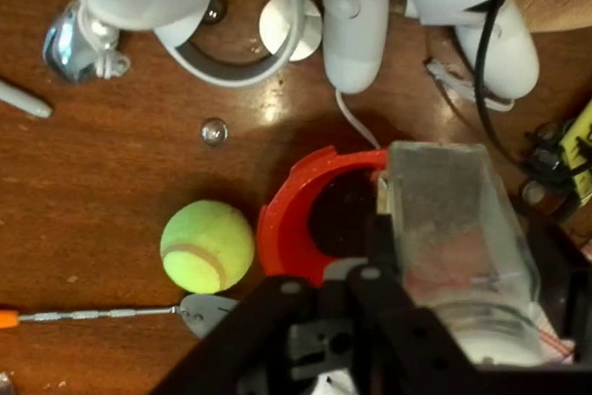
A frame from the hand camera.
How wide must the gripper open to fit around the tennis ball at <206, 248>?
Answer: 6.2cm or so.
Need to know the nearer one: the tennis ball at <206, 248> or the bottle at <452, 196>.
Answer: It's the bottle.
